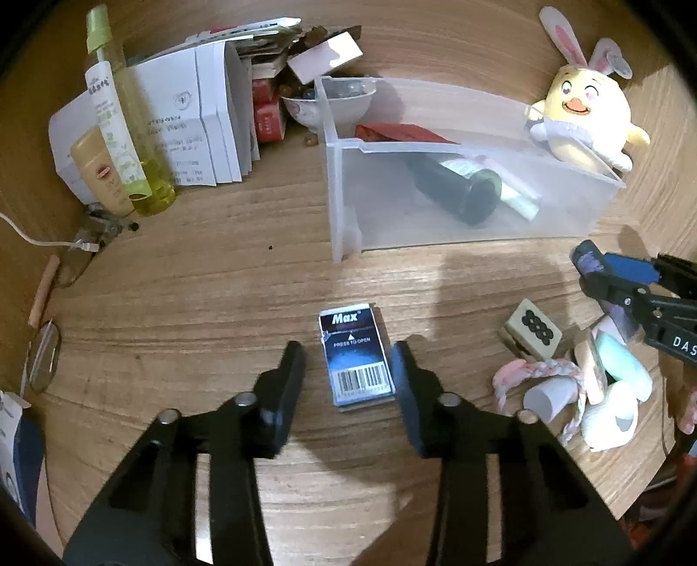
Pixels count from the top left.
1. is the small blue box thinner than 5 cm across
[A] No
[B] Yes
B
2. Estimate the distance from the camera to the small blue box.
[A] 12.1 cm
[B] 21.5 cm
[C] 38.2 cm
A
